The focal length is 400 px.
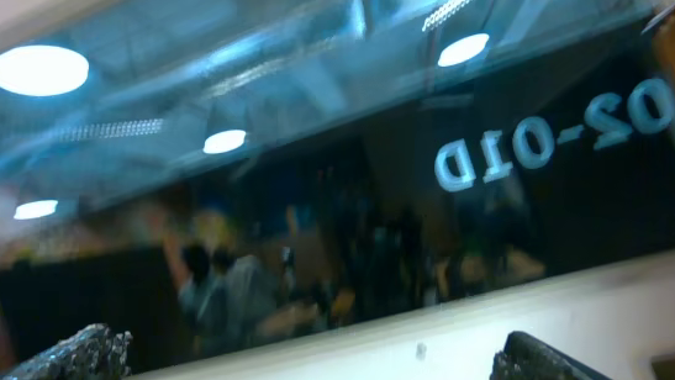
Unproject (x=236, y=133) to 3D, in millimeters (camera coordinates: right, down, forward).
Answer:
(-258, -142, 1008)

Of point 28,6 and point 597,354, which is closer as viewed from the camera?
point 597,354

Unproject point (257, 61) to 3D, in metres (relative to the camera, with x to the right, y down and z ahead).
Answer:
(-0.204, -0.326, 1.011)

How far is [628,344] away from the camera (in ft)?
2.36

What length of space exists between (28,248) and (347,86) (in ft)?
3.28

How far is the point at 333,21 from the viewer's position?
3.149 feet

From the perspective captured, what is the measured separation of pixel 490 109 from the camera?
2.779ft

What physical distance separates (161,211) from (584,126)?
987 mm

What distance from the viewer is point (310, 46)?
0.98 meters

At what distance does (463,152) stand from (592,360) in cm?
44.5

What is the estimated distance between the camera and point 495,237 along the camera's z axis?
2.658 feet

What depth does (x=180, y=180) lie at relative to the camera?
1.03m

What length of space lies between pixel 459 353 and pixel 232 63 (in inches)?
33.40

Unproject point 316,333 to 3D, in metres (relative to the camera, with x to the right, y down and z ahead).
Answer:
(-0.047, 0.320, 0.880)

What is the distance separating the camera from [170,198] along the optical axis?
1.03 meters

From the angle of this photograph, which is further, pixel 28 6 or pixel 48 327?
pixel 48 327

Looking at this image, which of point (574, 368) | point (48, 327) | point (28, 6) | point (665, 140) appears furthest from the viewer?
point (48, 327)

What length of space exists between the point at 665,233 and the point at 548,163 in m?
0.23

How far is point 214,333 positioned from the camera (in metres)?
0.94

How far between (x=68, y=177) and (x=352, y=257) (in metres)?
0.84

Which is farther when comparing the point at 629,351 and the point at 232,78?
the point at 232,78

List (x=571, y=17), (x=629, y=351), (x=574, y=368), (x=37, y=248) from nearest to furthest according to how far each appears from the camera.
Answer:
(x=574, y=368), (x=629, y=351), (x=571, y=17), (x=37, y=248)

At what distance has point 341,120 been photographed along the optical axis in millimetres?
936
